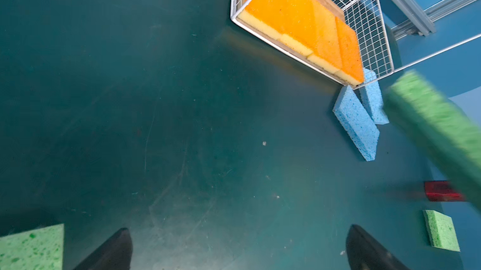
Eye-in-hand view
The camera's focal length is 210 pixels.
Question: in this photo, which way does the blue sponge at (356, 121) have to slide to end up at the green sponge at (22, 257): right or left?
1: right 2: left
Answer: 2

Question: Depth check: is the blue sponge at (356, 121) closer to or farther from the camera than the green sponge at (22, 257) is? Pick closer or farther.
1: closer 2: farther
Answer: 2

Question: On the screen, to get to the blue sponge at (356, 121), which vertical direction does the green sponge at (22, 257) need to take?
1: down 2: up
Answer: 2

